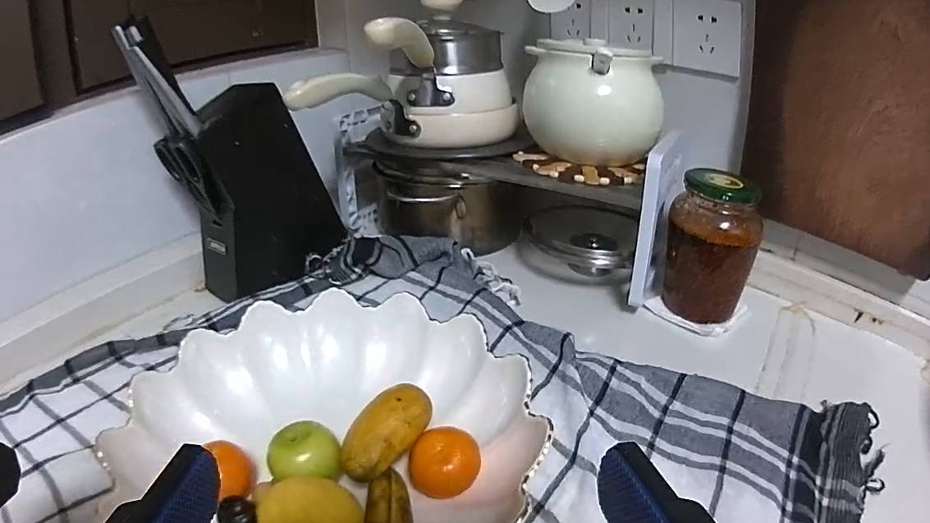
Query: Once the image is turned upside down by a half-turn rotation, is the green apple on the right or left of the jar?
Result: right
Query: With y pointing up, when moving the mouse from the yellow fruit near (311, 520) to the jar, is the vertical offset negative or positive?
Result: positive
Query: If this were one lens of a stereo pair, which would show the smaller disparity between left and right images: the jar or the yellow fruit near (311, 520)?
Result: the jar
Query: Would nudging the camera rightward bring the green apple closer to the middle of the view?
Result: no
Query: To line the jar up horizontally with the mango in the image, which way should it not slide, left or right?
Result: right
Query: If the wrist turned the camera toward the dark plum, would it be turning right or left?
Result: left
